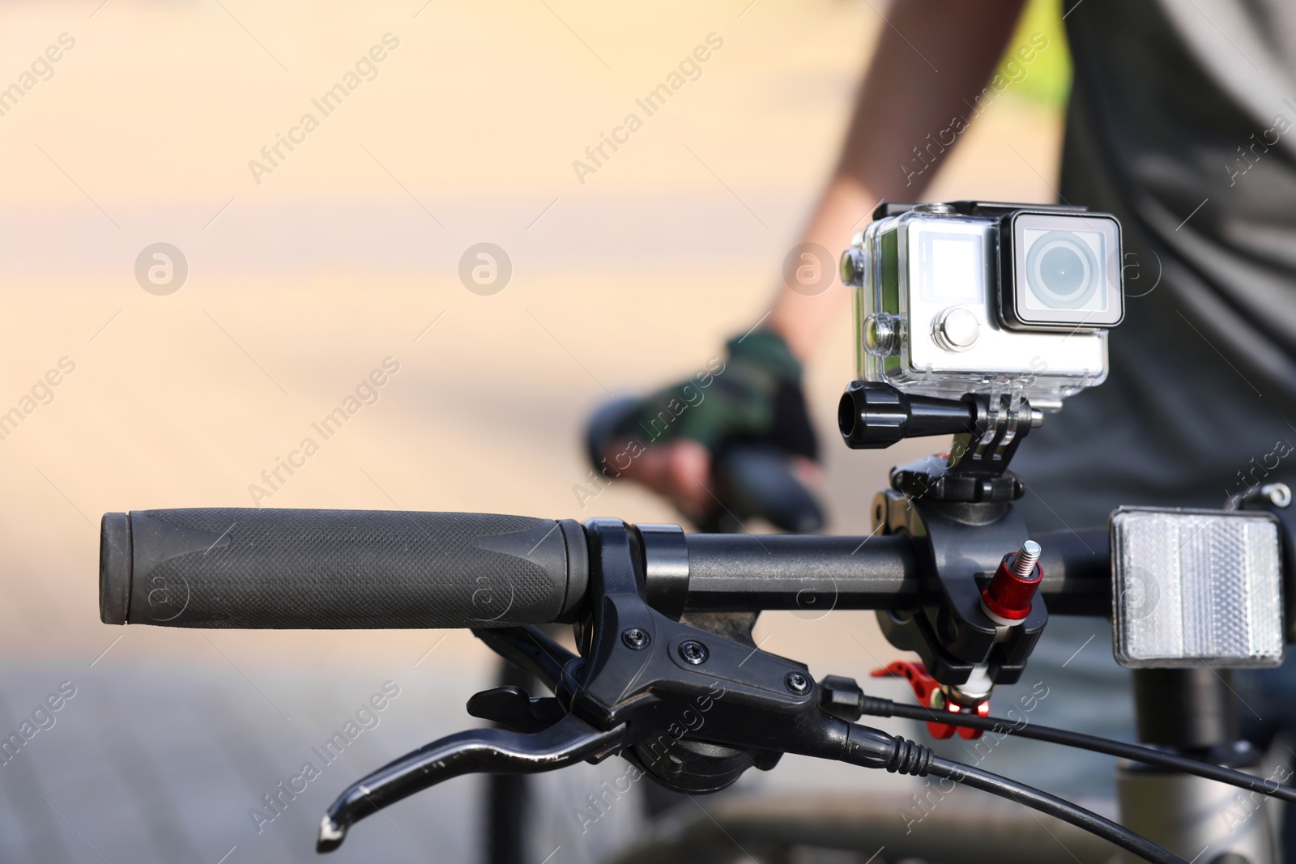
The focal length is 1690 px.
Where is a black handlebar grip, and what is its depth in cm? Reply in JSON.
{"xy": [340, 570], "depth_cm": 47.8}
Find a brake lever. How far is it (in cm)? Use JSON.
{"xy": [466, 760], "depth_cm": 42.3}
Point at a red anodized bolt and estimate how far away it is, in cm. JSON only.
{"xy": [1014, 585], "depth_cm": 49.3}
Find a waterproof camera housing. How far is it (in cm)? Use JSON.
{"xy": [986, 300], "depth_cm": 50.3}
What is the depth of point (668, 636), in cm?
46.8
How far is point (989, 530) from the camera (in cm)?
52.6
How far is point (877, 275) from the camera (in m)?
0.521
